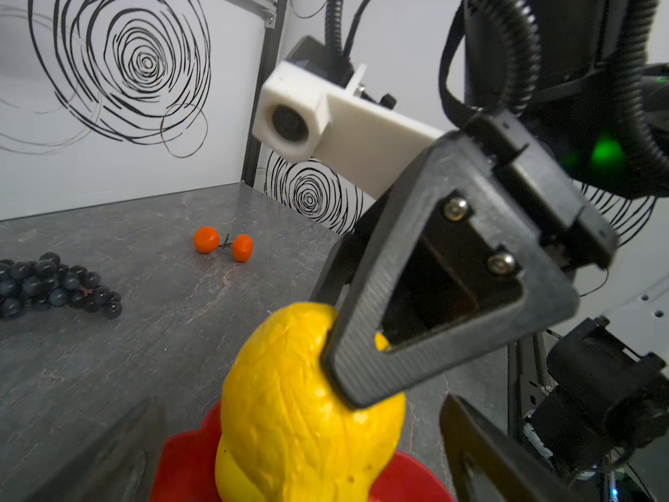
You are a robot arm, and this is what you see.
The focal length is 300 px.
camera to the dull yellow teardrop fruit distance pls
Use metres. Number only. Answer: 0.075
